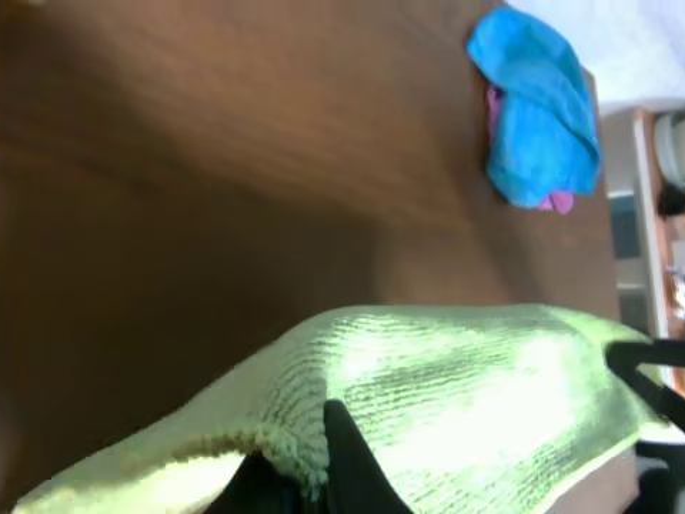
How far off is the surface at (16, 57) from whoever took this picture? Looks like 23.1 centimeters.
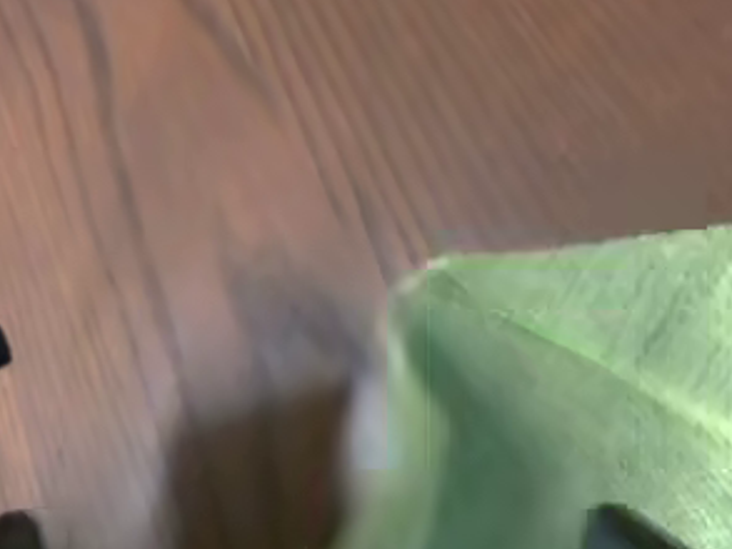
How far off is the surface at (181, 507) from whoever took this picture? Looks like 26.0 centimeters.
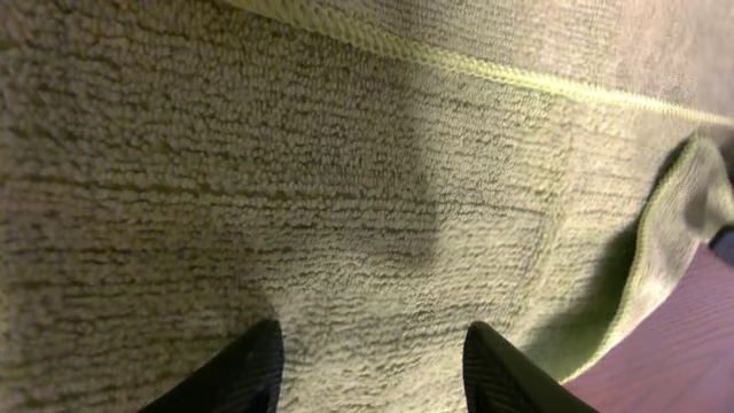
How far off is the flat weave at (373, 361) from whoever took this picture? Looks like 11.8 centimeters.
